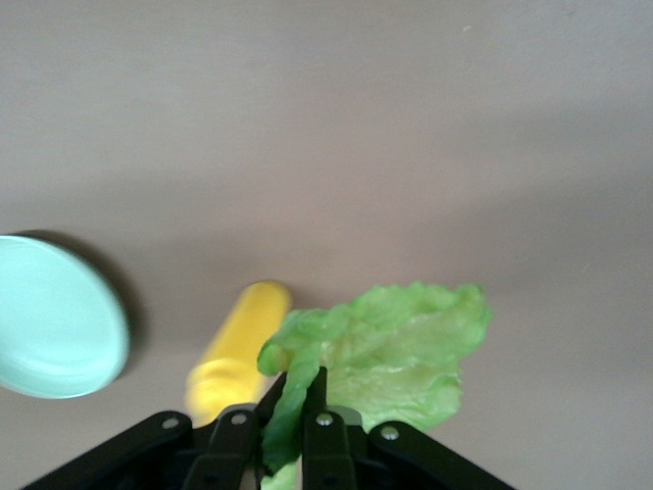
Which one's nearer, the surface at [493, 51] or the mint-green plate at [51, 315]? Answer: The surface at [493, 51] is nearer the lens.
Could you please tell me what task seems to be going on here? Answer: A gripper seems to be picking up or moving a leafy green item.
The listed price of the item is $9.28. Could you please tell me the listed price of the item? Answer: $9.28
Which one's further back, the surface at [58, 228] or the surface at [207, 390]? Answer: The surface at [58, 228].
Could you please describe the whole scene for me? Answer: A black gripper is holding a ruffled green leaf that looks like lettuce above a plain greyish surface. Behind it lies a blurry yellow cylindrical object, and a round mint-green dish is partly visible at the left edge.
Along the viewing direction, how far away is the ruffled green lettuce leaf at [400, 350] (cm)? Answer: Close to 15.9cm.
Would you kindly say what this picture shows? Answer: The picture shows a black gripper holding a green lettuce-like leaf over a grey surface, with a yellow cylindrical object and a mint-green round dish nearby.
